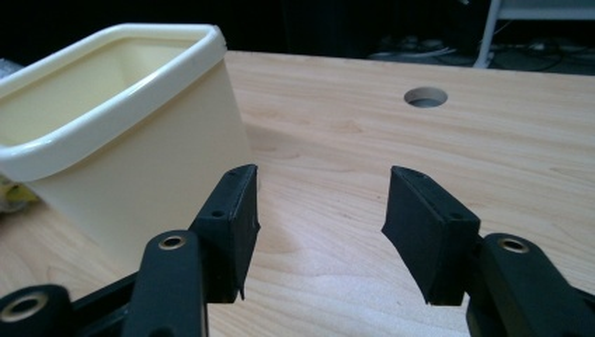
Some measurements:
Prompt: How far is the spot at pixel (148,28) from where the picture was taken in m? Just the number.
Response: 0.267

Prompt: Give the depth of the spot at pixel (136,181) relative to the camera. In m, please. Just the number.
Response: 0.191

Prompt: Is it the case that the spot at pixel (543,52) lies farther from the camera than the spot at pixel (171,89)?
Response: yep

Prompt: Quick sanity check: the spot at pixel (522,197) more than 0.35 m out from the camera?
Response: nope

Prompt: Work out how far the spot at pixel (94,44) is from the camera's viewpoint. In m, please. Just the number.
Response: 0.280

